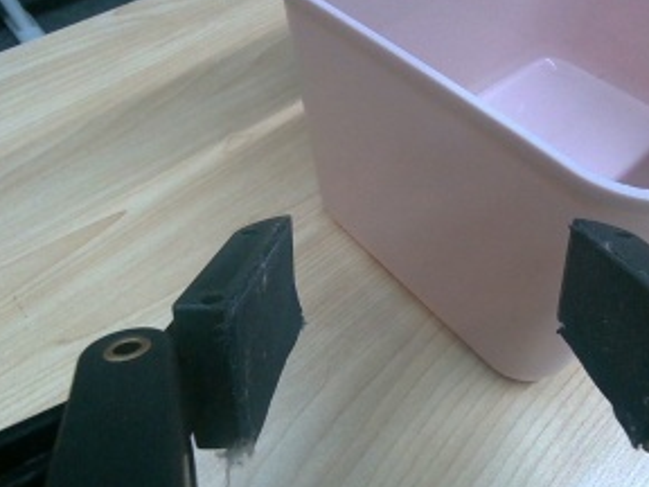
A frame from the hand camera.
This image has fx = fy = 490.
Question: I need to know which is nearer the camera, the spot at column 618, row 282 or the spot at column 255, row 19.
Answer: The spot at column 618, row 282.

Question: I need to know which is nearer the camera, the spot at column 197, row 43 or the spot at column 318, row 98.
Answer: The spot at column 318, row 98.

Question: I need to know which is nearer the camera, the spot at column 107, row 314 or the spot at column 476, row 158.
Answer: The spot at column 476, row 158.

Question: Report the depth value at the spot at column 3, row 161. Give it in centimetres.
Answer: 30.8 cm.

